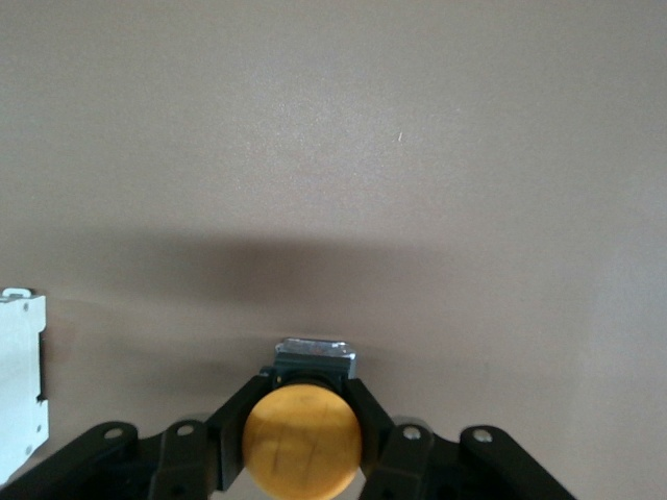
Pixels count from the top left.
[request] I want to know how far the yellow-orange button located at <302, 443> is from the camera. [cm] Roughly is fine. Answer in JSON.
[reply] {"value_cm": 13}
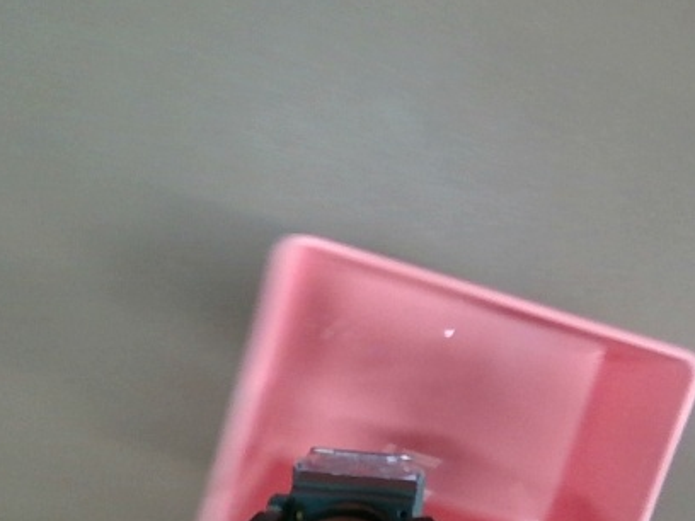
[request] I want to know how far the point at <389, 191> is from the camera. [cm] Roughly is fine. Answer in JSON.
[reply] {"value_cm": 28}
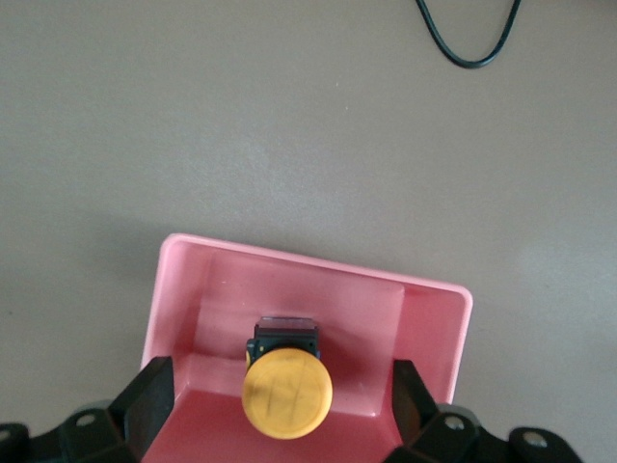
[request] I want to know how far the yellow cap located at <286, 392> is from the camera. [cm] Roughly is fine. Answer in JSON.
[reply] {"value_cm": 16}
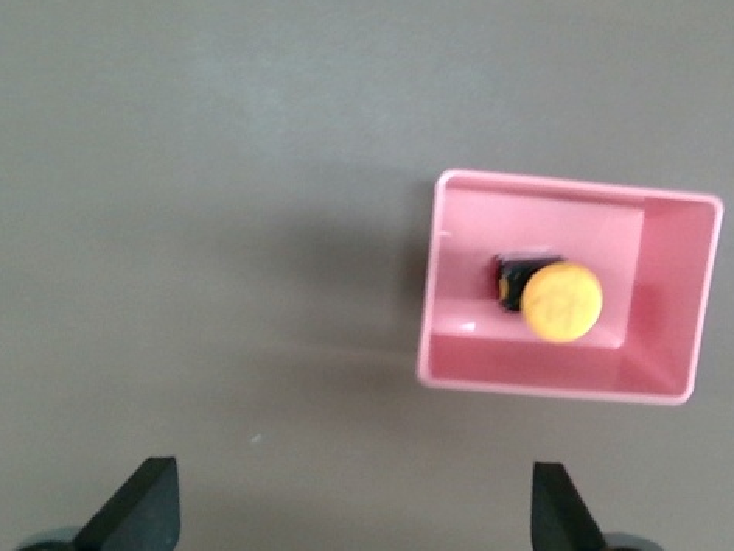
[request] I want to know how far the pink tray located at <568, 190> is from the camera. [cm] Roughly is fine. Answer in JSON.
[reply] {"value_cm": 32}
